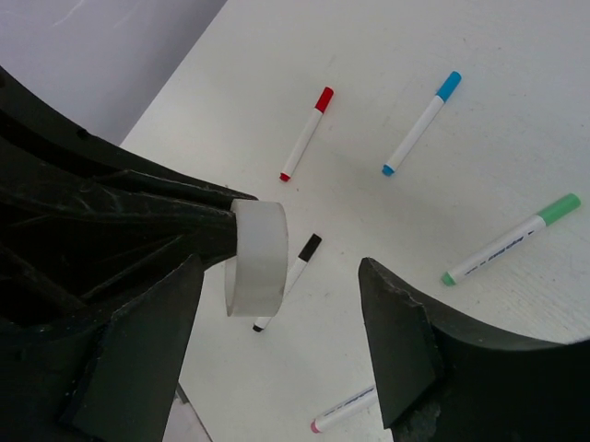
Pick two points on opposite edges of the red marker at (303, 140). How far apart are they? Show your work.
Real span ~ 12.3 cm
Edges: (283, 180), (330, 88)
Span in the image = sqrt((330 - 283)**2 + (180 - 88)**2) = 103 px
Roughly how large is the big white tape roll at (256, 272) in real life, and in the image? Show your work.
Real span ~ 4.8 cm
Edges: (253, 316), (259, 202)
Span in the image = sqrt((259 - 253)**2 + (316 - 202)**2) = 114 px
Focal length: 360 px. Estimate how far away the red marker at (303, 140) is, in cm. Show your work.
Distance from the camera = focal length * real span / span in the image = 360 * 12.3 / 103 = 43.0 cm
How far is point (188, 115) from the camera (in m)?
0.55
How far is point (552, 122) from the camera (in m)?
0.31
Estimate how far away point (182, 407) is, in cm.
41.4
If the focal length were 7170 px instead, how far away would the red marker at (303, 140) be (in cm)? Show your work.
Distance from the camera = focal length * real span / span in the image = 7170 * 12.3 / 103 = 856.2 cm
